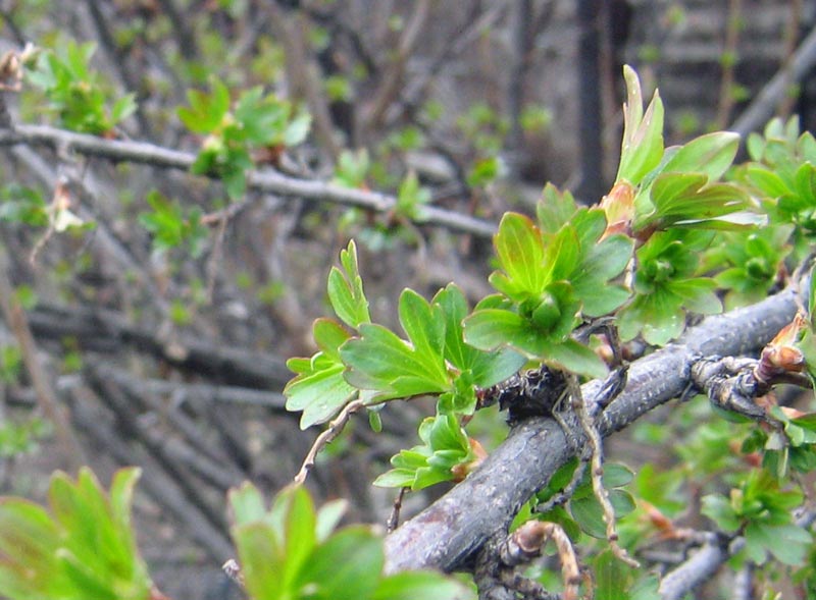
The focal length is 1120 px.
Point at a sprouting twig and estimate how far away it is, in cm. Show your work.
Position in the image: (598, 471)
Edges: (571, 375), (628, 564)
Apparent span = √((628 - 571)² + (564 - 375)²) = 197 px
Real span ≈ 3.6 cm
Depth = focal length · real span / apparent span = 1120 · 3.6 / 197 = 20.5 cm
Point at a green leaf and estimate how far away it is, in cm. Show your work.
Position in the image: (640, 132)
Edges: (633, 70), (638, 183)
Apparent span = √((638 - 633)² + (183 - 70)²) = 113 px
Real span ≈ 2.2 cm
Depth = focal length · real span / apparent span = 1120 · 2.2 / 113 = 21.8 cm
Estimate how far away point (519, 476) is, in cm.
20.2
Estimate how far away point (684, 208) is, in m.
0.209
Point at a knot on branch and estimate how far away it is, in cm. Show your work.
Position in the image: (526, 394)
Edges: (478, 405), (566, 385)
Apparent span = √((566 - 478)² + (405 - 385)²) = 90 px
Real span ≈ 1.7 cm
Depth = focal length · real span / apparent span = 1120 · 1.7 / 90 = 21.2 cm
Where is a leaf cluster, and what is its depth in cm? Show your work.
Position in the image: (240, 130)
Edges: (188, 128), (310, 121)
Apparent span = √((310 - 188)² + (128 - 121)²) = 122 px
Real span ≈ 4.0 cm
Depth = focal length · real span / apparent span = 1120 · 4.0 / 122 = 36.7 cm
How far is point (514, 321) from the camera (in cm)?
20.5
